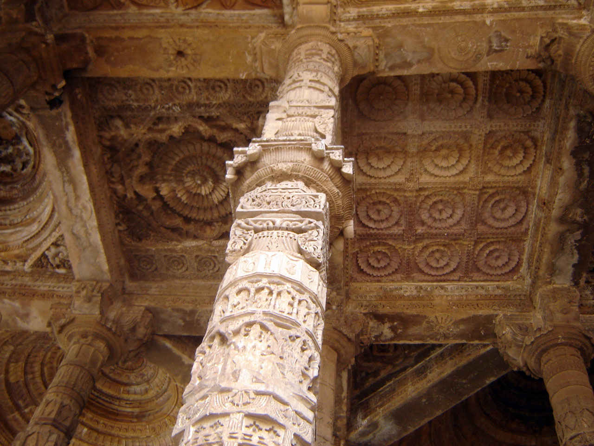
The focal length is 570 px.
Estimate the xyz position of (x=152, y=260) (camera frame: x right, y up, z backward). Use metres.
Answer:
(-1.64, -0.43, -6.51)

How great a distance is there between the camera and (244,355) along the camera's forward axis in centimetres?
230

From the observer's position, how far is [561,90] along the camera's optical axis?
17.5 ft

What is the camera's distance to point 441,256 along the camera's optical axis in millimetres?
6301

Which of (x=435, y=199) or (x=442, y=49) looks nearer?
(x=442, y=49)

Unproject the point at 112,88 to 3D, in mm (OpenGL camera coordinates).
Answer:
(-1885, 1365, -5836)

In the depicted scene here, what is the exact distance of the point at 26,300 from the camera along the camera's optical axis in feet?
20.9

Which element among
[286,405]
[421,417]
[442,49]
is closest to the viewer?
[286,405]

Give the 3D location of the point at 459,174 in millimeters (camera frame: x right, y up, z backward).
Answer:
(1697, 508, -5992)

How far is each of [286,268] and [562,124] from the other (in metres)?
3.75

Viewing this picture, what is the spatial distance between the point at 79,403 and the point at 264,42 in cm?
379

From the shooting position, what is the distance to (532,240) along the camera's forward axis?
5965mm

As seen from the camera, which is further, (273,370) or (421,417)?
(421,417)

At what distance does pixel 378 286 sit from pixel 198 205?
2170 millimetres

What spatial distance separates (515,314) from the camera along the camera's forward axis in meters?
5.80

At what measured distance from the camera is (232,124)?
5.95m

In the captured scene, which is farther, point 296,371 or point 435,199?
point 435,199

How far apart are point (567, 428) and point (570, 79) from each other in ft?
9.92

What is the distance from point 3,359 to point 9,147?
9.17ft

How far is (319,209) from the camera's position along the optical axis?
10.6ft

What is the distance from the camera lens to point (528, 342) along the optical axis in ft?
17.9

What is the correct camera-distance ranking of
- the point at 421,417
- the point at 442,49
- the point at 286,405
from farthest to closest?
the point at 421,417
the point at 442,49
the point at 286,405

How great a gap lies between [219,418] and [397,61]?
156 inches
